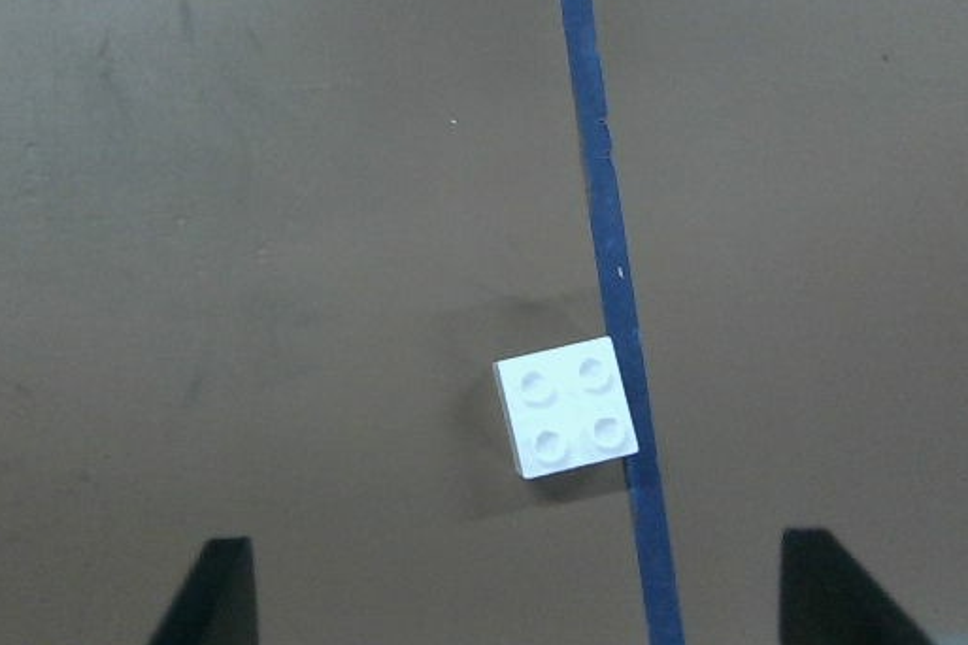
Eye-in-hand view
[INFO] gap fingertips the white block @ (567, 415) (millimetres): 75
